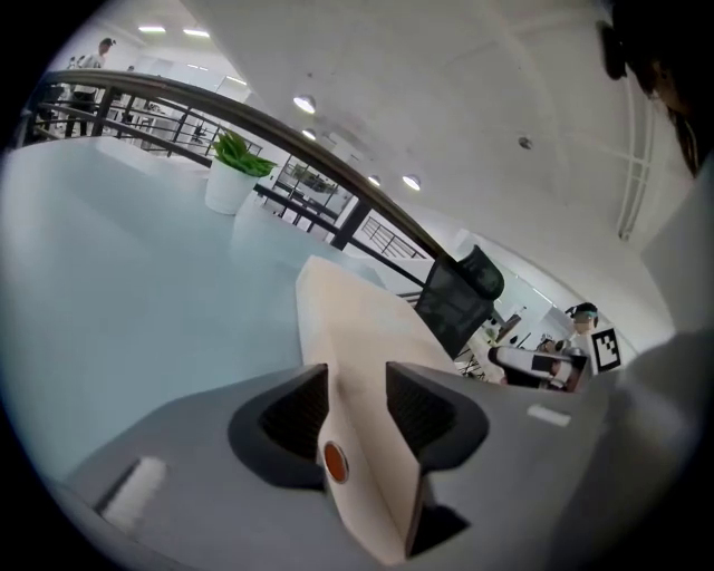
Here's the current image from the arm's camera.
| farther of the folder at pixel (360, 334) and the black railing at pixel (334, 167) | the black railing |
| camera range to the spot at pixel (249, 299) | 18 centimetres |
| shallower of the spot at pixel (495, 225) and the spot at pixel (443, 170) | the spot at pixel (495, 225) |
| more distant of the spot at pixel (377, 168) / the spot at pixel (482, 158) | the spot at pixel (377, 168) |
